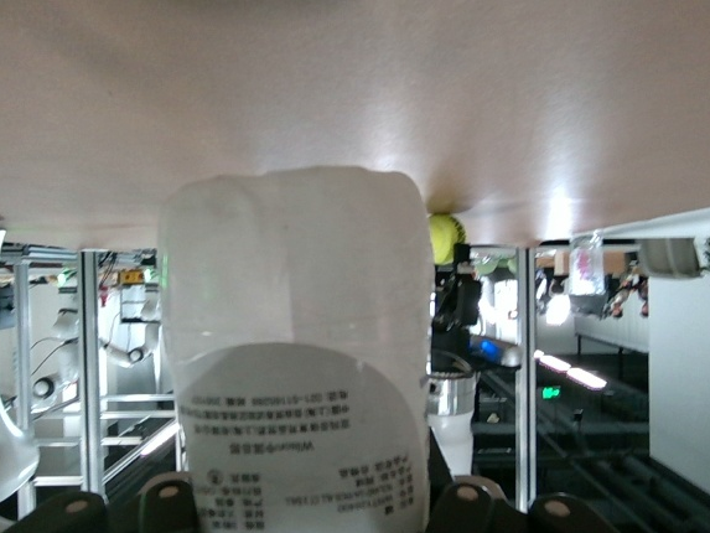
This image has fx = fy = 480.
What's the camera's distance to the surface at (574,40)?
A: 2.0 inches B: 11.6 inches C: 6.4 inches D: 3.6 inches

C

what is distance of the surface at (305,103) to the camera
A: 0.9 inches B: 8.7 inches C: 4.0 inches D: 1.9 inches

B

Estimate the distance from the camera to the surface at (590,248).
A: 245.9 inches B: 46.2 inches C: 140.8 inches D: 80.6 inches

B

Distance of the surface at (363,382) from the lens?
A: 4.2 inches B: 2.4 inches

A

